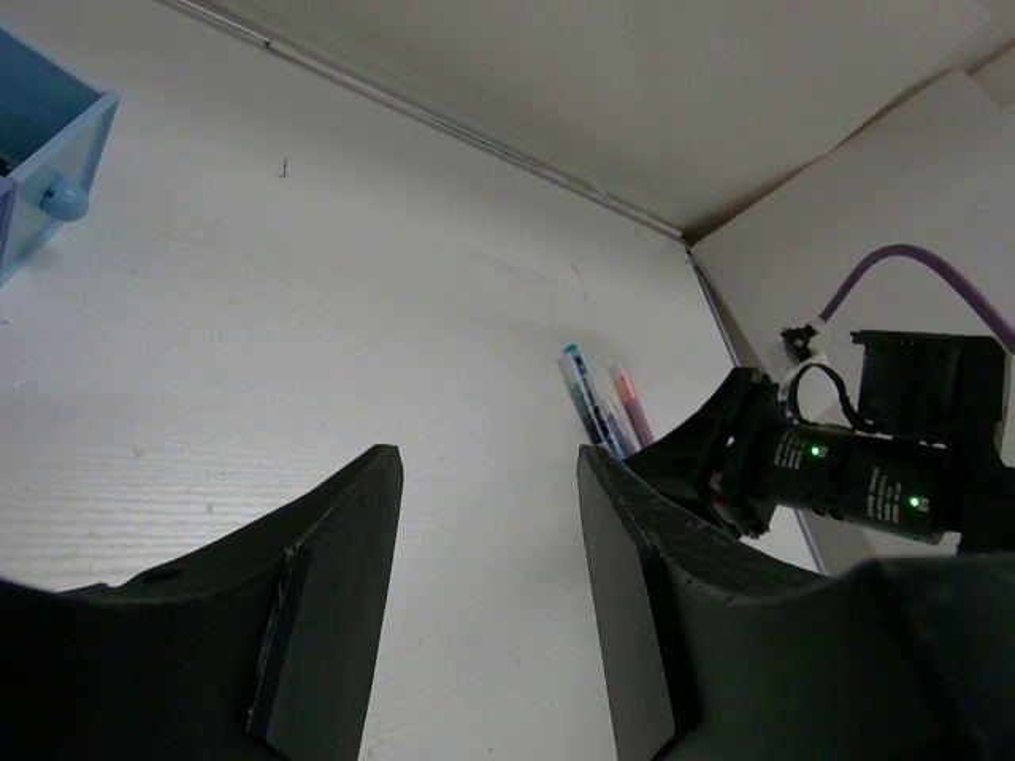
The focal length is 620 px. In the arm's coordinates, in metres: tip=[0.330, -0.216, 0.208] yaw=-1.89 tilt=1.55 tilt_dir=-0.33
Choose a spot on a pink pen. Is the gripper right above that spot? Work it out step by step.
Pink pen: at (619, 373)
Where the gripper would land: (220, 642)
Gap right in the image ≈ 0.282 m
Gap up in the image ≈ 0.286 m
Image right, in the arm's axes = (cos(yaw), sin(yaw)) = (cos(-1.89), sin(-1.89)) = (-0.314, -0.949)
Image up, in the arm's axes = (-sin(yaw), cos(yaw)) = (0.949, -0.314)
Move = gap right · image right + gap up · image up = 0.282 · (-0.314, -0.949) + 0.286 · (0.949, -0.314) = (0.183, -0.357) m
Target = tip + move = (0.330, -0.216) + (0.183, -0.357) = (0.513, -0.573) m
Distance to move = √(0.183² + (-0.357)²) = 0.401 m
Lined up (within 0.02 m)? 0.401 ≥ 0.02, so no
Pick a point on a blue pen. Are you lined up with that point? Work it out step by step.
Blue pen: at (573, 352)
Where the gripper would land: (220, 642)
Gap right in the image ≈ 0.221 m
Gap up in the image ≈ 0.277 m
Image right, in the arm's axes = (cos(yaw), sin(yaw)) = (cos(-1.89), sin(-1.89)) = (-0.314, -0.949)
Image up, in the arm's axes = (-sin(yaw), cos(yaw)) = (0.949, -0.314)
Move = gap right · image right + gap up · image up = 0.221 · (-0.314, -0.949) + 0.277 · (0.949, -0.314) = (0.193, -0.297) m
Target = tip + move = (0.330, -0.216) + (0.193, -0.297) = (0.523, -0.513) m
Distance to move = √(0.193² + (-0.297)²) = 0.354 m
Lined up (within 0.02 m)? 0.354 ≥ 0.02, so no
